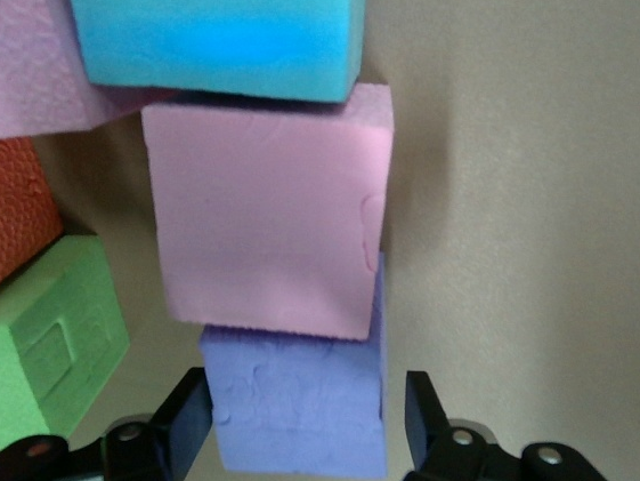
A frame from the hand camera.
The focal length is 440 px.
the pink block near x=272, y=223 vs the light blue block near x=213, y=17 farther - The pink block.
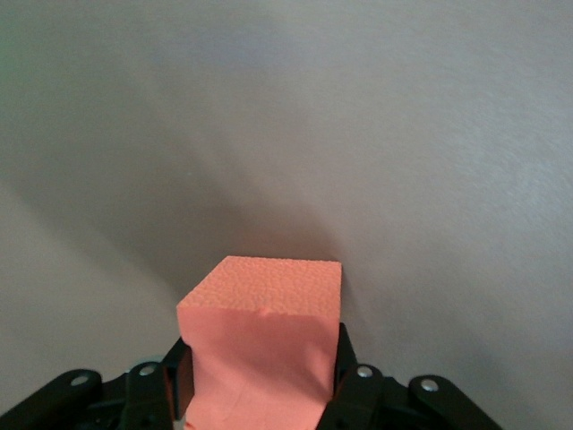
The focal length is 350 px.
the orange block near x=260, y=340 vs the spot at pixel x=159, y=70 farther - The spot at pixel x=159, y=70.
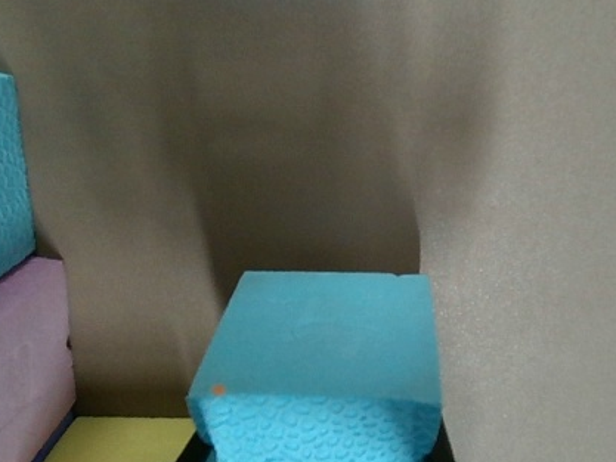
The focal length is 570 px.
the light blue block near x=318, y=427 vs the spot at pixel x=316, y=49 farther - The spot at pixel x=316, y=49.
